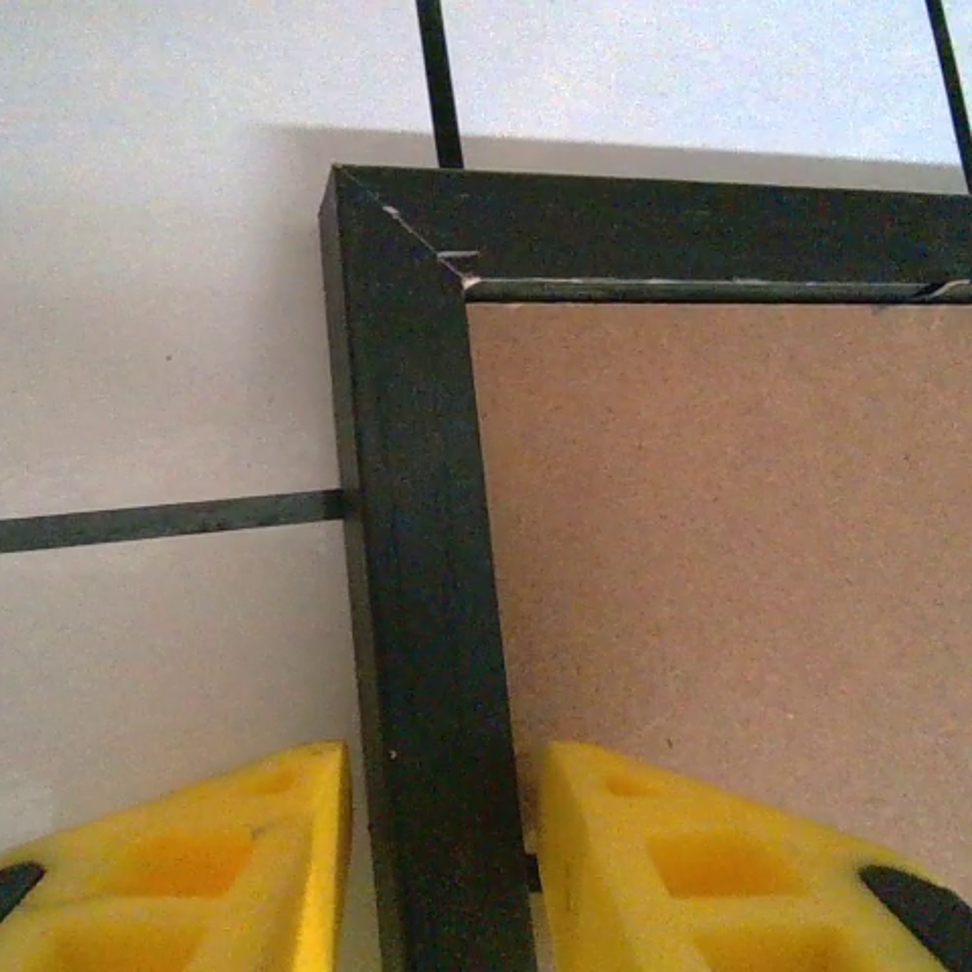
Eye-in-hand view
[INFO] sideways alignment to the plain brown fibreboard backing board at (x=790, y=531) (cm; count right as positive): +4.9
[INFO] the plain brown fibreboard backing board forward separation from the jaw tips along the gripper's pointing direction (cm): 3.2
